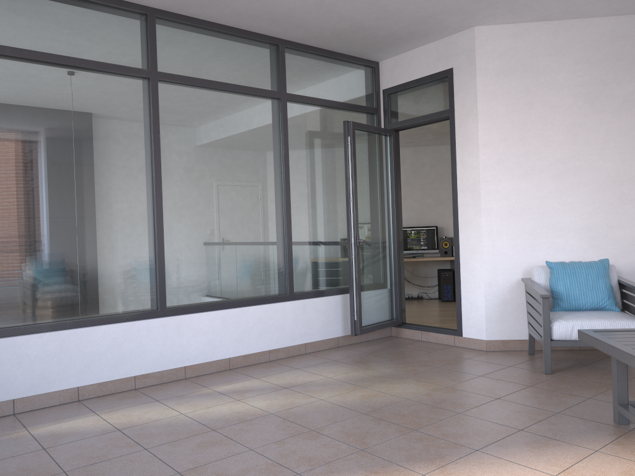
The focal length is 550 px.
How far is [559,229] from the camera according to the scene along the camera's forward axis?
15.9ft

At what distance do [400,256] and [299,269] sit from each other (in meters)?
1.26

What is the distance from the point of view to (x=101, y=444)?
9.76 ft

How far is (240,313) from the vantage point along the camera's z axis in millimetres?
4649

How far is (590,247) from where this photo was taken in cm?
481

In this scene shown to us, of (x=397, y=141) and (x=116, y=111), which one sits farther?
(x=397, y=141)

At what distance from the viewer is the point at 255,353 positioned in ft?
15.5

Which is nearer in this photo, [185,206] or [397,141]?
[185,206]

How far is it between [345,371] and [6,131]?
9.75ft

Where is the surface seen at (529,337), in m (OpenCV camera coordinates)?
(1.80, 0.84, 4.66)

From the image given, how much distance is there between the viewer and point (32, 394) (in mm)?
3635

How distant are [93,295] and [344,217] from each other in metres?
2.52

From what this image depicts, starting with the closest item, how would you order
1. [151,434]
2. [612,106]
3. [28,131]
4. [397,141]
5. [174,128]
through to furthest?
[151,434] < [28,131] < [174,128] < [612,106] < [397,141]

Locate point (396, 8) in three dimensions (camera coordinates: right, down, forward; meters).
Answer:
(0.64, -1.86, 4.45)

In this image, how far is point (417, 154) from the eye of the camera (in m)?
9.73

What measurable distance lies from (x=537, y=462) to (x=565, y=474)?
0.15 metres

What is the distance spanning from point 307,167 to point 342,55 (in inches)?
48.7

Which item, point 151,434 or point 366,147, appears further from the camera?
point 366,147

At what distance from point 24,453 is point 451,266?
25.0 feet

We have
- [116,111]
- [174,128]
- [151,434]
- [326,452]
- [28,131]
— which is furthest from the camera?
[174,128]

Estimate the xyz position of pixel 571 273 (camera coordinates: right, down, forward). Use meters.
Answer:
(2.04, 0.29, 4.41)

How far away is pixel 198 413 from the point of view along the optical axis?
3457 millimetres

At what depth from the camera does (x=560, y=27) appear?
4821mm
